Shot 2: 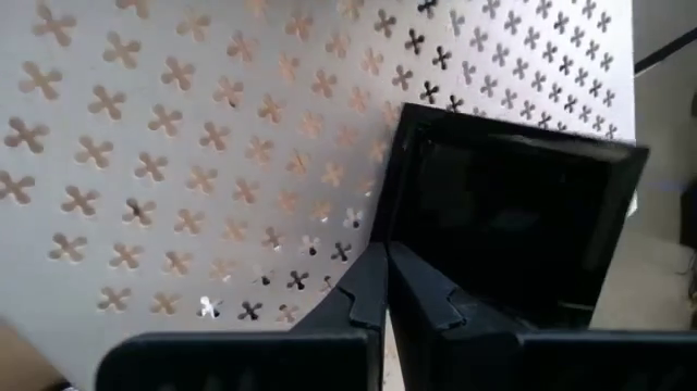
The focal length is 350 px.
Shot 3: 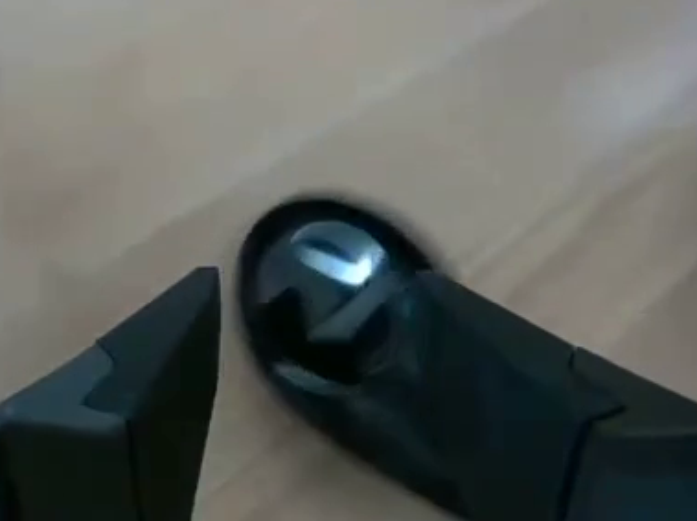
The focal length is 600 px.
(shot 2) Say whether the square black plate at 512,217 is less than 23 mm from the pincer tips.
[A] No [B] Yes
A
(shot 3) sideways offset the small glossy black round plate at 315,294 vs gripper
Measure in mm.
left 1 mm
